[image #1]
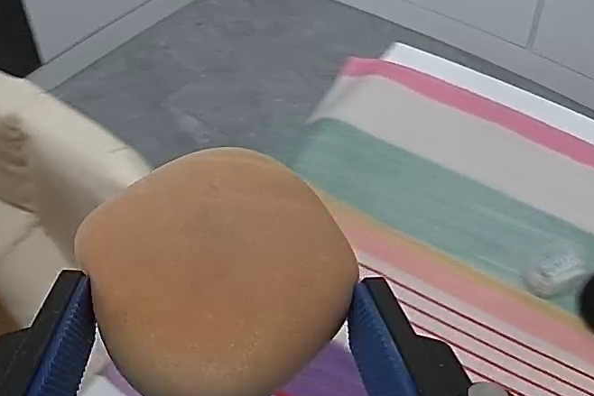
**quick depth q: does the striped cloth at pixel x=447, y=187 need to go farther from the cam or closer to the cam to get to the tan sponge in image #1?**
Closer.

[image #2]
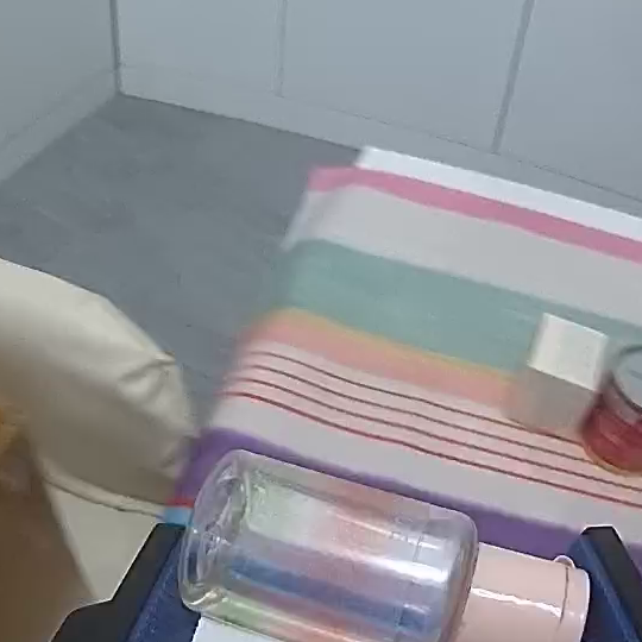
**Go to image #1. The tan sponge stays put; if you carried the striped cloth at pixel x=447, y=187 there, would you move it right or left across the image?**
Left.

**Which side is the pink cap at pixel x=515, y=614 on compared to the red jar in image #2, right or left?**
Left.

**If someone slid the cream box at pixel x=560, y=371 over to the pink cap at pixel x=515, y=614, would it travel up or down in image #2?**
Down.

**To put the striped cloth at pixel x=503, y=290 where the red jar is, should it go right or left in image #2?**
Right.

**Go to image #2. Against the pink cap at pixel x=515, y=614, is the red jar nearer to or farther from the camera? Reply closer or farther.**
Farther.

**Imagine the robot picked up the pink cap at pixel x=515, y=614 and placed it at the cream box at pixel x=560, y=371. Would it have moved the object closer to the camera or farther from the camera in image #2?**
Farther.

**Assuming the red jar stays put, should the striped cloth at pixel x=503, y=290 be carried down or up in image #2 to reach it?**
Down.

